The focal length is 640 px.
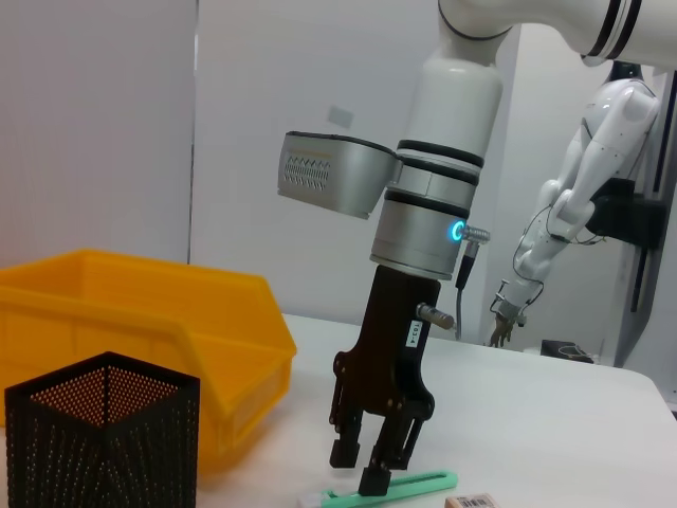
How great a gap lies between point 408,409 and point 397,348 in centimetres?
3.9

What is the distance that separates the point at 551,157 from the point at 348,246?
1885mm

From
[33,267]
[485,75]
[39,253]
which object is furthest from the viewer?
[39,253]

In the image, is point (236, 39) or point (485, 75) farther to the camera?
point (236, 39)

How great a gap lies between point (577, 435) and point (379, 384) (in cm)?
25.5

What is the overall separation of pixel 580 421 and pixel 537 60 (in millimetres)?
2120

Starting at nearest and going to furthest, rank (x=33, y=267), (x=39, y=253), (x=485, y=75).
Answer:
(x=485, y=75), (x=33, y=267), (x=39, y=253)

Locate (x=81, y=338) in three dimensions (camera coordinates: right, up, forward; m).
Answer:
(-0.175, -0.057, 0.455)

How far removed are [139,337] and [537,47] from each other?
92.72 inches

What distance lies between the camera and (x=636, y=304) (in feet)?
6.329

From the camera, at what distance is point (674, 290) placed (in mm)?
1822

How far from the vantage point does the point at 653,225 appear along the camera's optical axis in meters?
1.894

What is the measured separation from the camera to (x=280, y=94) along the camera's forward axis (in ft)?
2.706

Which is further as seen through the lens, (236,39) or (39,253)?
(236,39)

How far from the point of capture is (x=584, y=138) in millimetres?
2028

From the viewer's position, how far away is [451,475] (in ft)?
1.571

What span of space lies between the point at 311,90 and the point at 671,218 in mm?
1412

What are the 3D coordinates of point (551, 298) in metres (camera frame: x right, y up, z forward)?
(0.872, -0.169, 2.559)

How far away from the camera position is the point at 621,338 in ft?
6.457

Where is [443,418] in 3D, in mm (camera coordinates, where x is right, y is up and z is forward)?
(103, -149, 591)

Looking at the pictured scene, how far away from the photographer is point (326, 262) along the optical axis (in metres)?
0.851

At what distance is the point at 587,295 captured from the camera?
2.519 metres

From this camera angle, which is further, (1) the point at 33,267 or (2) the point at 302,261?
(2) the point at 302,261
